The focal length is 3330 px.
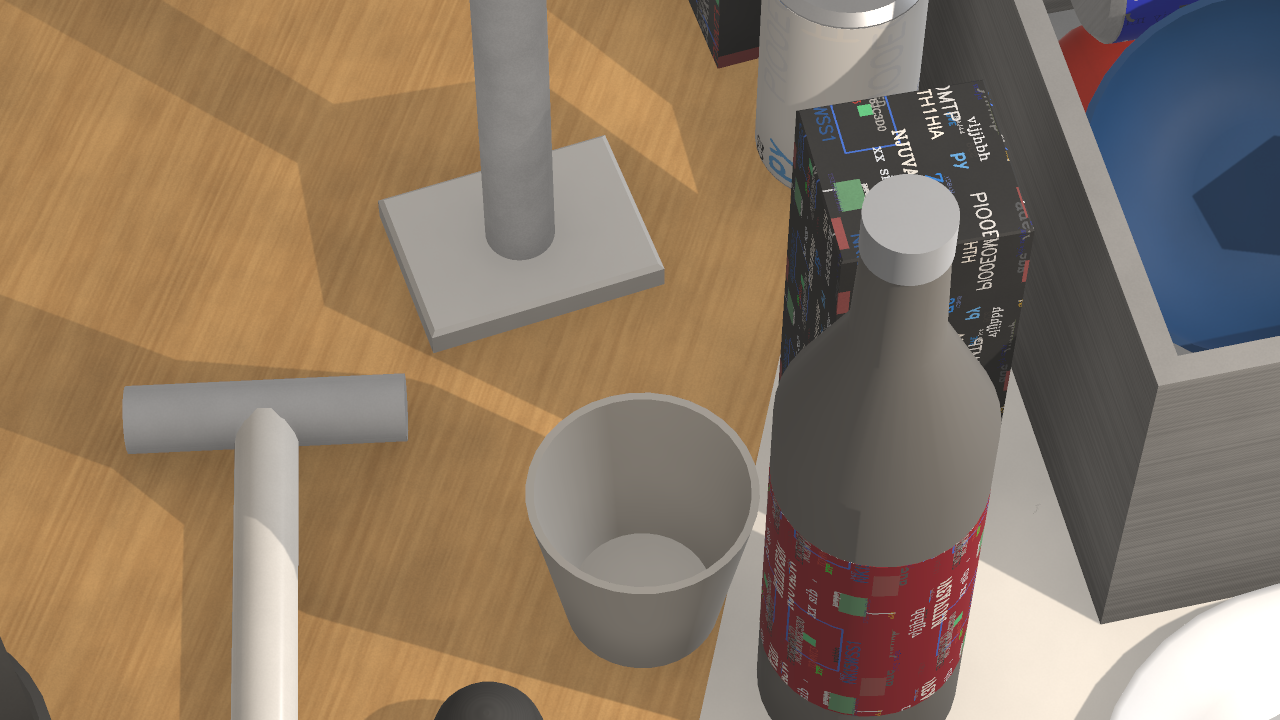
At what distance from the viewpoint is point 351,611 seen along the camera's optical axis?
1280 mm

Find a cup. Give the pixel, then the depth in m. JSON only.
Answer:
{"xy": [642, 522], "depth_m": 1.289}

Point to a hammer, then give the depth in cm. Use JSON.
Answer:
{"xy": [265, 495], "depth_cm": 127.8}

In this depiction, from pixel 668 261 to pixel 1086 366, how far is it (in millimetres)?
216

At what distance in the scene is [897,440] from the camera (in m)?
1.071

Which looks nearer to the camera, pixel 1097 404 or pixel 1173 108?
pixel 1097 404

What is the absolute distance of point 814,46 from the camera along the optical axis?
4.263ft

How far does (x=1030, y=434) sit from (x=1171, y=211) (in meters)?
0.105

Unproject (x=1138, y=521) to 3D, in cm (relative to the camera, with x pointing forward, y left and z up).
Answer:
(121.2, -18.2, -5.9)

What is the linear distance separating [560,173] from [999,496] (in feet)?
0.748

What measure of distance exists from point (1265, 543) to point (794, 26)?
0.269m

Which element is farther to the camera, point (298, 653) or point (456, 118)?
point (456, 118)

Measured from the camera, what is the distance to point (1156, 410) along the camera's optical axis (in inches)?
45.15

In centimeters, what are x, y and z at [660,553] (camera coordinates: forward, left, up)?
(128.9, -0.8, -7.5)

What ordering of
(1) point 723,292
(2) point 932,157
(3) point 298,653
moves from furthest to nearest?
(1) point 723,292, (3) point 298,653, (2) point 932,157

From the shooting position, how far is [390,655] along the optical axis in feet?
4.164

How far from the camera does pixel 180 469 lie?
1314mm

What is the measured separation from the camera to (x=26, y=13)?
1.440 metres

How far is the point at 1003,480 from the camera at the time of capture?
1311 mm
